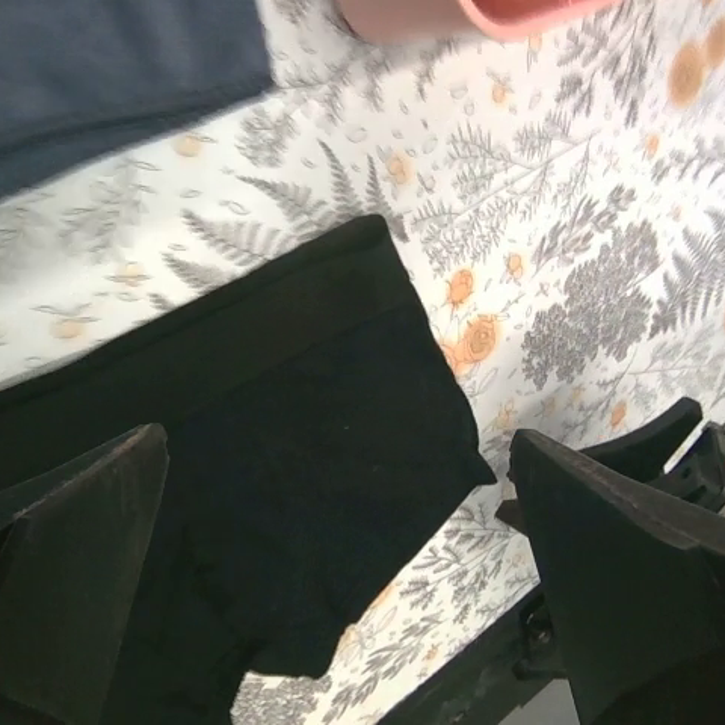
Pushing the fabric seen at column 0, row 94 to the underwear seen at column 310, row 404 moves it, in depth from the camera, farther
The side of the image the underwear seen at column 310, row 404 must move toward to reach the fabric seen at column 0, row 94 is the left.
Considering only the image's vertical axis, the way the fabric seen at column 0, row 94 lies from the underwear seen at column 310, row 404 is up.
